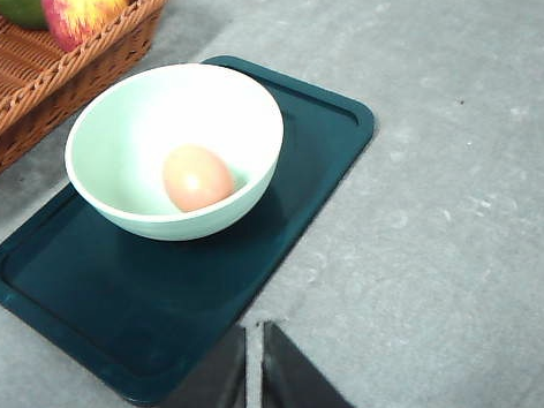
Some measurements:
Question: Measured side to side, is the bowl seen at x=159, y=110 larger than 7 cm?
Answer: Yes.

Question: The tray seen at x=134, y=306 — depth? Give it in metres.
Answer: ~0.318 m.

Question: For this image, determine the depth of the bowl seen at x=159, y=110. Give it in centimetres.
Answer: ~36.6 cm.

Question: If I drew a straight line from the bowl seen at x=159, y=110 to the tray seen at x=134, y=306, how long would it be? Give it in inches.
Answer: ~5.4 in.

